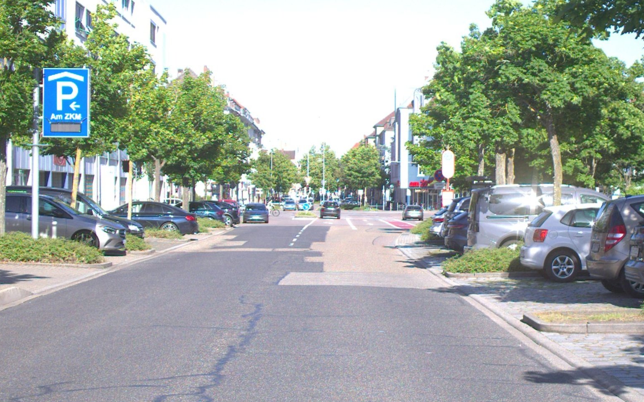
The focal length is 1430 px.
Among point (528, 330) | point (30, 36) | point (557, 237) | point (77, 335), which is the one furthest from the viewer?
point (30, 36)

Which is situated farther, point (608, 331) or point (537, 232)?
point (537, 232)

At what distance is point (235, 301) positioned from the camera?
20800 mm

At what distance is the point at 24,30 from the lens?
104 ft

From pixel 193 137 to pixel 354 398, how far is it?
52627 mm

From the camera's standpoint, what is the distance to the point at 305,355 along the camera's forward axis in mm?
13761

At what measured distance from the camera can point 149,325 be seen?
16.9 meters

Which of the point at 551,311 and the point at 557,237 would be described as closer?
the point at 551,311

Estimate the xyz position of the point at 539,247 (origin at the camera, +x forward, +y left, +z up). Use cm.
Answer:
(2690, -410, -87)

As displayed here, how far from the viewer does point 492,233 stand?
30581mm

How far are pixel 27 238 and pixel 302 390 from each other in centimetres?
2130

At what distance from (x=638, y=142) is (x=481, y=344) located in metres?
58.6

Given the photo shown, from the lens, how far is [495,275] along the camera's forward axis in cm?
2821

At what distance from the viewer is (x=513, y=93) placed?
99.4 ft

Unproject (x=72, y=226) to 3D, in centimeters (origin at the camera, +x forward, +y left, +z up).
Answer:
(3699, 642, -64)

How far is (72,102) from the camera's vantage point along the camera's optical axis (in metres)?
31.8

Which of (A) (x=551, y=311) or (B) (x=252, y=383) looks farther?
(A) (x=551, y=311)

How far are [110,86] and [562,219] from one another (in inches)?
666

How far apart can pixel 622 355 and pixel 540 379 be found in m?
2.07

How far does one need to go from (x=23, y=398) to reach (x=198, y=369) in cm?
203

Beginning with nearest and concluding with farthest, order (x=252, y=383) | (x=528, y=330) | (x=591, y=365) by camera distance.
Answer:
(x=252, y=383)
(x=591, y=365)
(x=528, y=330)

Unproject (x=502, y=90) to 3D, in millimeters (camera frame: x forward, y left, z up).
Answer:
(31171, -3941, 2399)

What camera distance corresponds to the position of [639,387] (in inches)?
461
